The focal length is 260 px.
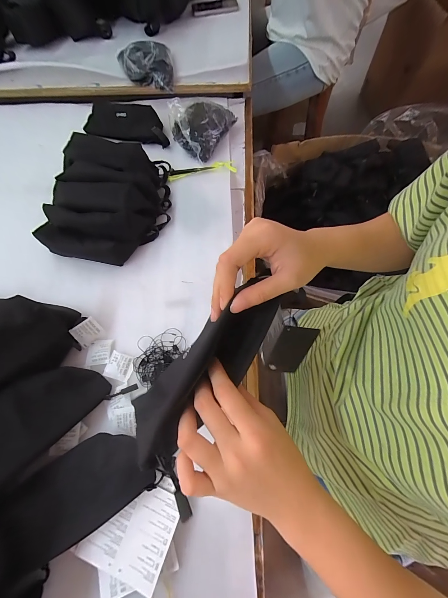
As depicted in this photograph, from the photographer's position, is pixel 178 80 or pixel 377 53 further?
pixel 377 53

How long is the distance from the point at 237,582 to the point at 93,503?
188 mm

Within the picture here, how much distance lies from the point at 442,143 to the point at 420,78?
1.01 meters

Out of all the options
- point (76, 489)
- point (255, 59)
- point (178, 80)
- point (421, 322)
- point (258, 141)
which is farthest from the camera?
point (258, 141)

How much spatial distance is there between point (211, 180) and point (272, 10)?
0.84 m

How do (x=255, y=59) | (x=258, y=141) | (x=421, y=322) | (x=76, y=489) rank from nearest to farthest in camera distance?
1. (x=421, y=322)
2. (x=76, y=489)
3. (x=255, y=59)
4. (x=258, y=141)

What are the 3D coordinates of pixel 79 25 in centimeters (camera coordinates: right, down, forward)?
(-42.5, -80.3, 76.3)

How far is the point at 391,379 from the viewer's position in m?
0.25

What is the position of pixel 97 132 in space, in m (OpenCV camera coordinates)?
(-0.304, -0.399, 0.624)

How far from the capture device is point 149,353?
40.9cm

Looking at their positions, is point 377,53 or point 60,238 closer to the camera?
point 60,238

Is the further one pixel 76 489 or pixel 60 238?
pixel 60 238

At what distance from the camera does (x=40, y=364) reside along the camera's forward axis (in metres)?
0.36

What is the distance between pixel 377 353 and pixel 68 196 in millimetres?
544

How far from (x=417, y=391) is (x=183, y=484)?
20.5 centimetres

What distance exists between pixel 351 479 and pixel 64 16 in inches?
49.57

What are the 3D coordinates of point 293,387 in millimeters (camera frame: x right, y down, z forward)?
(111, 140, 411)

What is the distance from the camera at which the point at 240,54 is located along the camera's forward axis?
1048mm

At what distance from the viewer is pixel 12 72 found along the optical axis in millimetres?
665

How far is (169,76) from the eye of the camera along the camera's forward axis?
641 mm

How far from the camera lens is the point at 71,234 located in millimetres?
463

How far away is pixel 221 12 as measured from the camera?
32.62 inches

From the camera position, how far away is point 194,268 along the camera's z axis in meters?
0.47
